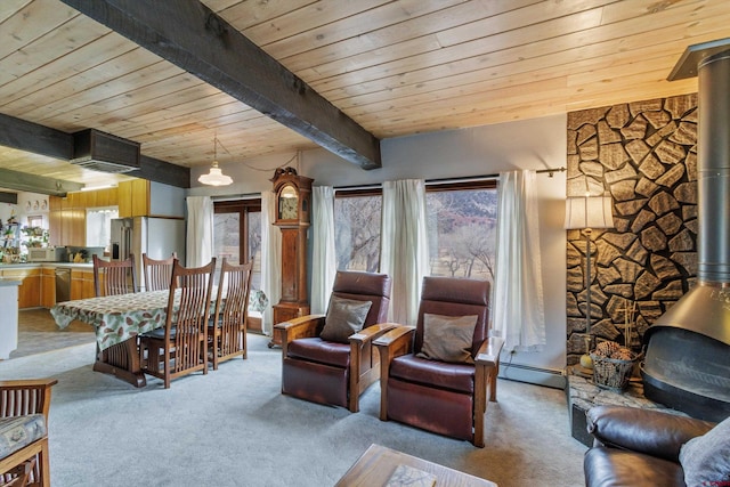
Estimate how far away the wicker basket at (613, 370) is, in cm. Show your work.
Edge pixels: (592, 368), (634, 368)
Physical size ≈ 29.6 cm
Size in the image = 634 - 592 = 42 px
Focal length ≈ 350 px
Distance from the camera = focal length * physical size / size in the image = 350 * 29.6 / 42 = 246.7 cm
